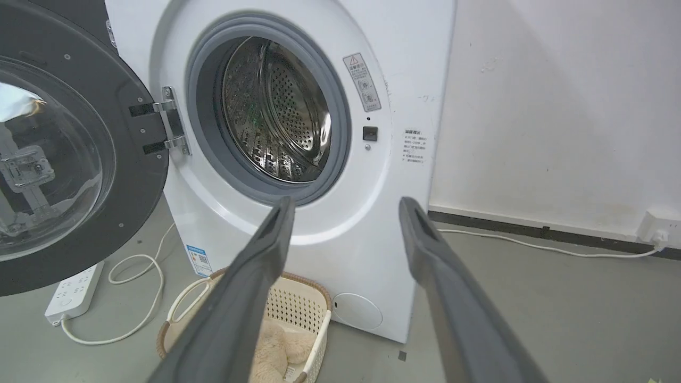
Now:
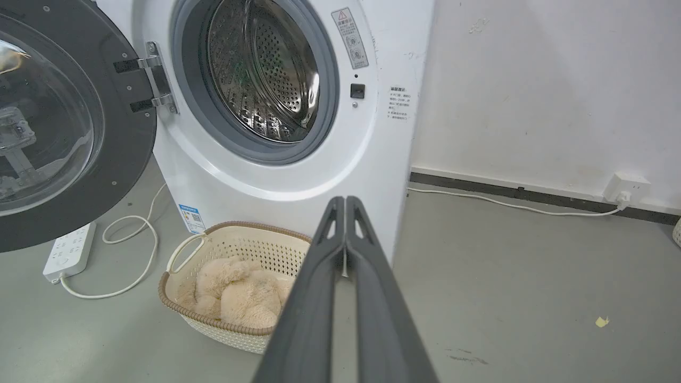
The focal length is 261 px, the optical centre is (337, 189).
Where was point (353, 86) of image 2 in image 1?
[365, 129]
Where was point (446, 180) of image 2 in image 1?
[464, 218]
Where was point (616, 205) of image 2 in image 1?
[652, 245]
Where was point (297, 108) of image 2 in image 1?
[309, 147]
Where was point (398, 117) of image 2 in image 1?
[413, 160]
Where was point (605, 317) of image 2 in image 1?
[657, 378]
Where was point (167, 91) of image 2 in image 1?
[180, 133]
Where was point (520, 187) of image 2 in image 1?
[545, 226]
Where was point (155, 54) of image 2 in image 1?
[171, 98]
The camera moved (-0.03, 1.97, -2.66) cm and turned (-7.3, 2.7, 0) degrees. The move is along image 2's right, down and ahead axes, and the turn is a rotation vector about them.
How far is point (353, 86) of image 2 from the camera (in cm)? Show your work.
Match in image 1: (365, 129)
Lens distortion: small
With the camera's turn undone = (365, 129) rotated by (7.3, -2.7, 0) degrees = (353, 93)
Shift in y = 93 - 86 = 7 px, too small to triangulate
Depth by eye ≈ 40.5 cm
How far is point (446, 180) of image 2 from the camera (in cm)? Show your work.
Match in image 1: (464, 218)
Lens distortion: small
With the camera's turn undone = (464, 218) rotated by (7.3, -2.7, 0) degrees = (448, 184)
Shift in y = 184 - 180 = 4 px, too small to triangulate
Depth by eye ≈ 98.4 cm
